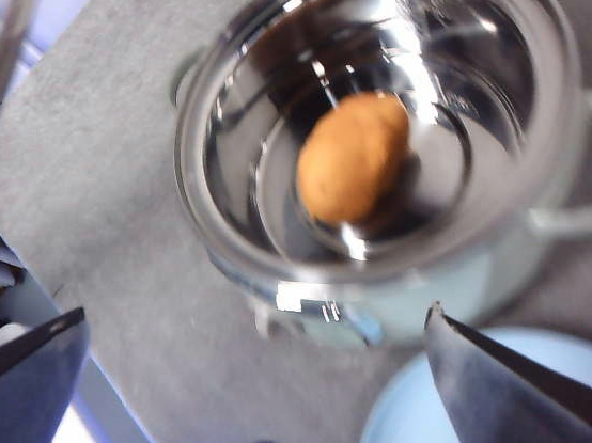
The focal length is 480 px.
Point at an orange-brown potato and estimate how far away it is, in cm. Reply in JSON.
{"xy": [353, 152], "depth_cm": 31.0}
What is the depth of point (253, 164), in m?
0.377
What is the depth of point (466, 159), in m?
0.352
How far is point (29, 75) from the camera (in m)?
0.688
